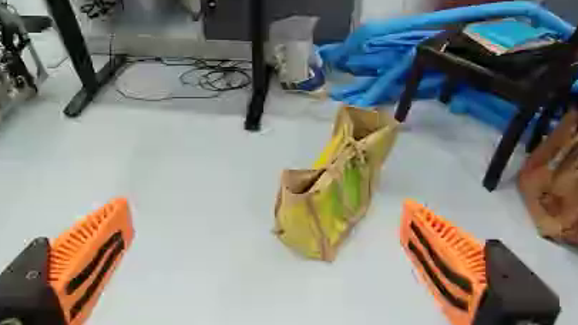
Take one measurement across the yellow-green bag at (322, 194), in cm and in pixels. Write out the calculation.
Actual size ≈ 53.9 cm
Endpoints: (286, 246), (383, 109)
Apparent size = √((383 − 286)² + (246 − 109)²) = 168 px
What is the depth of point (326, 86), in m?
1.783
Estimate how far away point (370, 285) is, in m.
1.011
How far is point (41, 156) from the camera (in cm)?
141.3
